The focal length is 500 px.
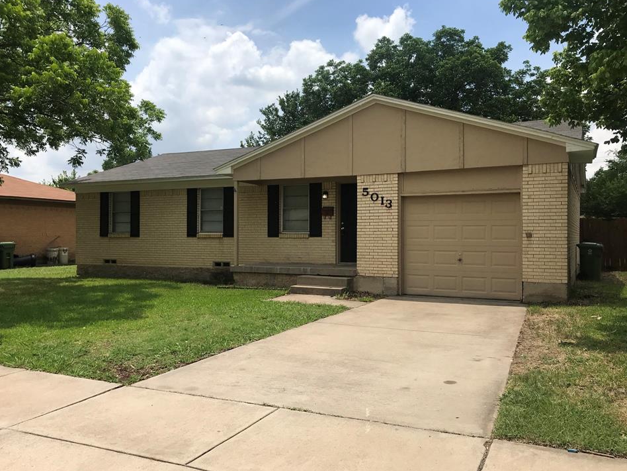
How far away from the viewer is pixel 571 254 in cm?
1291

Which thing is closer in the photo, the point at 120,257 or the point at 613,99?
the point at 613,99

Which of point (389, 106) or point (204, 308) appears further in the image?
point (389, 106)

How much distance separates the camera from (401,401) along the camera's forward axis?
14.7 feet

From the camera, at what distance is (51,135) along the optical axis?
1275cm

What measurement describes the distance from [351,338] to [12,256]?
791 inches

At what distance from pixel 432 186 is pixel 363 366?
21.3ft

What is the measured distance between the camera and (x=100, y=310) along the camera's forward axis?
31.5 feet

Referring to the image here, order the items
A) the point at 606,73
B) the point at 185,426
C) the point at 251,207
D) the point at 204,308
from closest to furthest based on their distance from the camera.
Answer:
the point at 185,426 < the point at 606,73 < the point at 204,308 < the point at 251,207

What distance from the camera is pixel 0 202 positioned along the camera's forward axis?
22.7 metres

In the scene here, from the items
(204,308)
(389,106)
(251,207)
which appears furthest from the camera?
(251,207)

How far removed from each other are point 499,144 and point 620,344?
16.9 feet

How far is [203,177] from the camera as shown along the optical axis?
14869 mm

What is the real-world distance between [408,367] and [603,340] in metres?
2.95

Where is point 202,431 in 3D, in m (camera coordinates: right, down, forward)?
(-0.86, 1.52, 3.90)

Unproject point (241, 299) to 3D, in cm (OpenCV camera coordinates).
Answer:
(-158, 140, 1091)

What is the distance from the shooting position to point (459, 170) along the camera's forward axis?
35.7 feet

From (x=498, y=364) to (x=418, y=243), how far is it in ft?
19.7

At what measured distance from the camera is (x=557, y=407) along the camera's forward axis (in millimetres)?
4120

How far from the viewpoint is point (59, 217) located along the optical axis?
83.9ft

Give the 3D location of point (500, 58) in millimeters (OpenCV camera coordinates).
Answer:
(11824, -11171, 31583)

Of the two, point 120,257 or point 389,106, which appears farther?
point 120,257

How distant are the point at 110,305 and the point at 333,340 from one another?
5.46 meters
